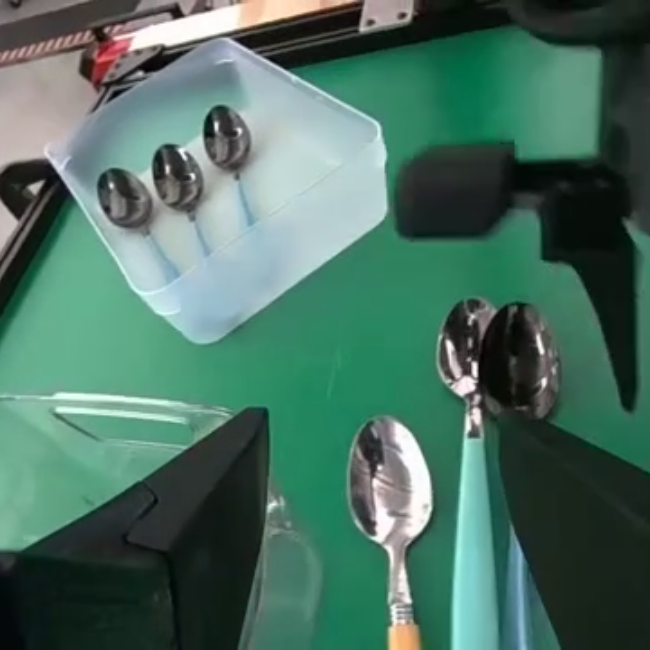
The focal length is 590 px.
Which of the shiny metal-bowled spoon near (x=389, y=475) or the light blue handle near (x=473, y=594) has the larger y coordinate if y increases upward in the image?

the shiny metal-bowled spoon

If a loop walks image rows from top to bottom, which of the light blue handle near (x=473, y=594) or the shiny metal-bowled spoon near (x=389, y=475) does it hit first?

the shiny metal-bowled spoon

